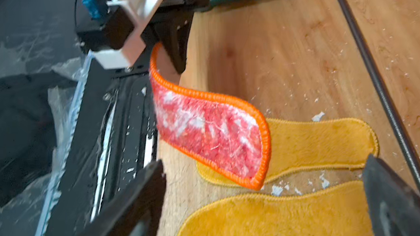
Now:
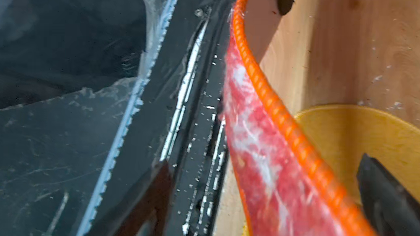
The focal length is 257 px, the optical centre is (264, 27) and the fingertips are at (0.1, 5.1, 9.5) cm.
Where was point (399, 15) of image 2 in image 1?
[258, 53]
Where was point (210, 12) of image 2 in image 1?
[117, 93]
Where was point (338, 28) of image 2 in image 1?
[222, 73]
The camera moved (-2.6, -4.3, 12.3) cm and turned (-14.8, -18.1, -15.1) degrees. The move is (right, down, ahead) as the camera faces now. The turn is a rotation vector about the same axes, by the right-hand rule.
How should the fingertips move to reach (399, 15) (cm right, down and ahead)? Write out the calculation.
Same point in image 1: (258, 53)
Lens distortion: small
With the camera's turn undone = (258, 53) rotated by (14.8, 18.1, 15.1) degrees = (343, -5)
Parallax in x = 343 − 399 = -56 px
Pixels from centre = 343 − 264 = 79 px
Depth = (focal length × move right − pixels from centre × move ahead) / parallax = (257 × (-2.6) − 79 × 12.3) / (-56) = (-668.2 − 971.7) / (-56) = -1639.9 / (-56) = 29.3 cm
Right of the camera ≈ 15.4 cm
Down from the camera ≈ -1.2 cm
Offset = (right, down, depth) − fingertips = (15.4, -1.2, 29.3) − (0.1, 5.1, 9.5) = (15.3, -6.3, 19.8) cm
Is that point where the fingertips would close? no
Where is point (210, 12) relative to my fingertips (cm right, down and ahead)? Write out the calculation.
Same point in image 1: (117, 93)
Lens distortion: small, but non-square pixels can throw off triangulation
Depth ≈ 34.5 cm
Right of the camera = (x − centre x) × depth / focal length = (210 − 264) × 34.5 / 257 = -7.2 cm
Down from the camera = (y − centre y) × depth / focal length = (12 − 27) × 34.5 / 257 = -2.0 cm
Offset = (right, down, depth) − fingertips = (-7.2, -2.0, 34.5) − (0.1, 5.1, 9.5) = (-7.3, -7.1, 25.0) cm
Is that point where the fingertips would close? no
